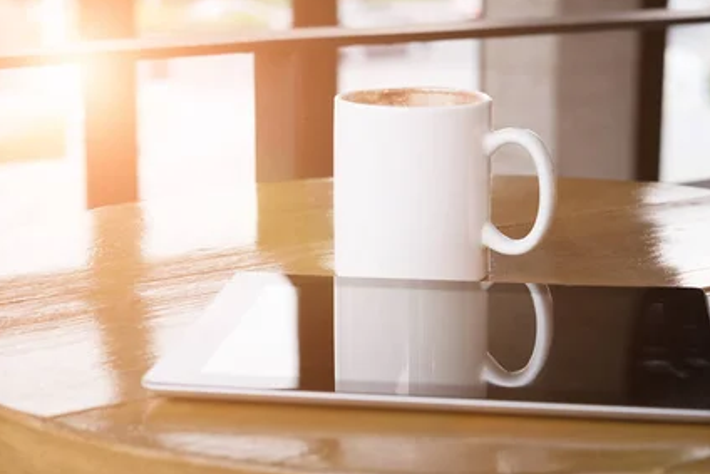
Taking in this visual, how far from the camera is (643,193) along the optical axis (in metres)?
1.06

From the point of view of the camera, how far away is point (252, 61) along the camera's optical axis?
1651mm

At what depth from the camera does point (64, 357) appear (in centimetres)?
62

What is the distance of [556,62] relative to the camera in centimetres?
374

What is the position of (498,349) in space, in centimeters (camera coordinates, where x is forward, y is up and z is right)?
(60, -6, 7)

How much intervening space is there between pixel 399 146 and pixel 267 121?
949mm

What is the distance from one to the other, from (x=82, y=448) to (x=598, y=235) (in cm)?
49

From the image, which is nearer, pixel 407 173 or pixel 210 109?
pixel 407 173

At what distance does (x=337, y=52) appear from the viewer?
1.86m

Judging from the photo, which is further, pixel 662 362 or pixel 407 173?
pixel 407 173

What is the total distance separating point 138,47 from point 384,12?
1491 centimetres

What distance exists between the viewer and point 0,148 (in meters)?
12.7

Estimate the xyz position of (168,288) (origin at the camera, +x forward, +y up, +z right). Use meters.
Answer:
(0.75, -0.03, -0.12)

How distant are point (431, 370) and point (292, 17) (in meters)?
1.52

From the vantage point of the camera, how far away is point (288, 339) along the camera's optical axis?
2.03 feet

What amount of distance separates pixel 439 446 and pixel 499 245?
227mm

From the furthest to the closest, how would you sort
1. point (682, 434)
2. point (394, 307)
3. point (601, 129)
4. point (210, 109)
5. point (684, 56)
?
1. point (684, 56)
2. point (210, 109)
3. point (601, 129)
4. point (394, 307)
5. point (682, 434)

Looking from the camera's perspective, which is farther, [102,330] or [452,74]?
[452,74]

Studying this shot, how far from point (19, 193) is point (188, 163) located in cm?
174

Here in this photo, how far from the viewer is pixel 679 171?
12.5 m

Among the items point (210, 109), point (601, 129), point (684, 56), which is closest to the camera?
point (601, 129)

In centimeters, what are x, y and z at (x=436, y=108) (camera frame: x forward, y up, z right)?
(69, 7, 5)

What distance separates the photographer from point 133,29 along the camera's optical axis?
1748mm
